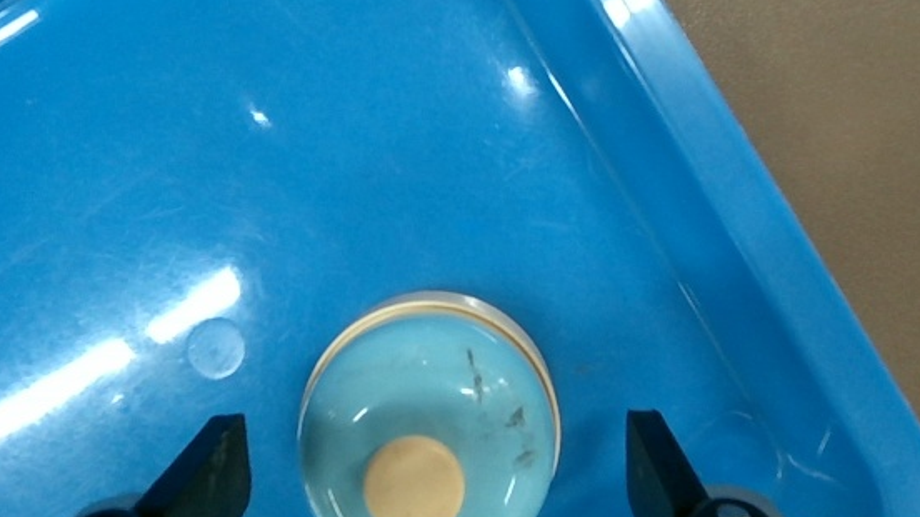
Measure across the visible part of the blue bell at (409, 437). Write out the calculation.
Real span: about 6.0 cm
Edges: (299, 437), (559, 437)
Span in pixels = 559 - 299 = 260 px
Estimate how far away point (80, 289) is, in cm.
17.2
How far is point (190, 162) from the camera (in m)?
0.172
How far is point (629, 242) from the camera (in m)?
0.170
